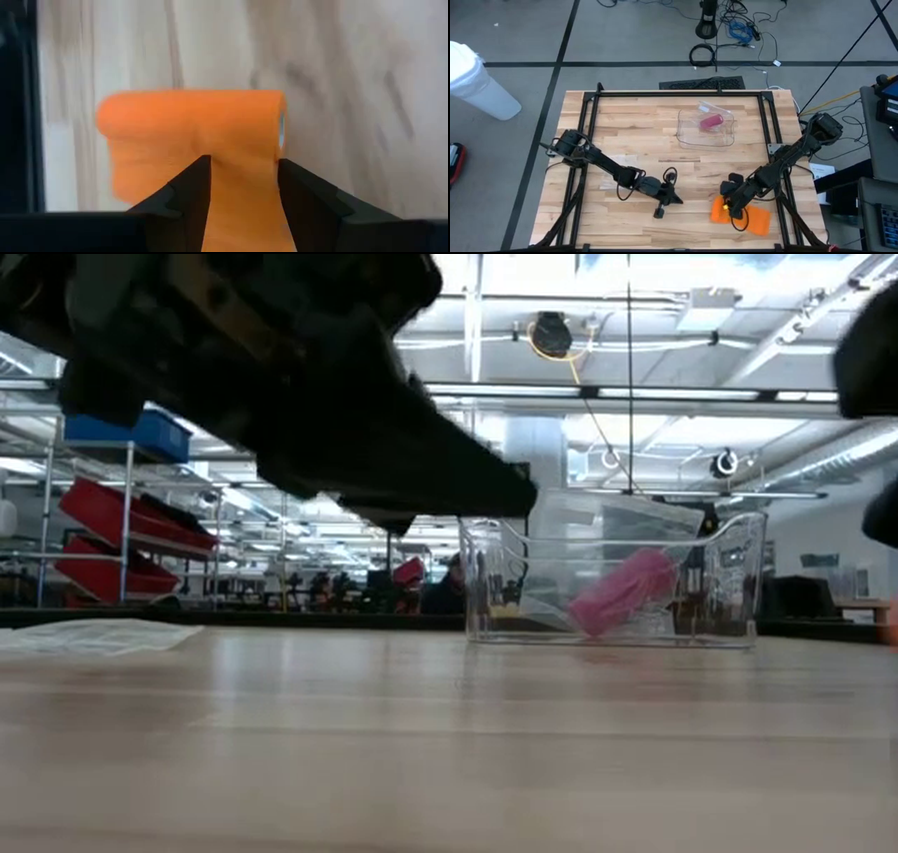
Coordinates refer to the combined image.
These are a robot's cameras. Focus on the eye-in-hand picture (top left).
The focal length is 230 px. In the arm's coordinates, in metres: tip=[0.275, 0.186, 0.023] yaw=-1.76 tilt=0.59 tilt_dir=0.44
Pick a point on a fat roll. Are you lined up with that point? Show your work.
Fat roll: at (190, 118)
Going straight down, the gripper lands at: (247, 165)
Gap right in the picture ≈ -0.026 m
Gap up in the picture ≈ 0.023 m
Picture right, in the arm's axes = (cos(yaw), sin(yaw)) = (cos(-1.76), sin(-1.76)) = (-0.188, -0.982)
Picture up, in the arm's axes = (-sin(yaw), cos(yaw)) = (0.982, -0.188)
Move = gap right × picture right + gap up × picture up = -0.026 × (-0.188, -0.982) + 0.023 × (0.982, -0.188) = (0.027, 0.021) m
Goal = tip + move = (0.275, 0.186) + (0.027, 0.021) = (0.302, 0.207) m
Distance to move = √(0.027² + 0.021²) = 0.034 m
Lined up (within 0.02 m)? 0.034 ≥ 0.02, so no
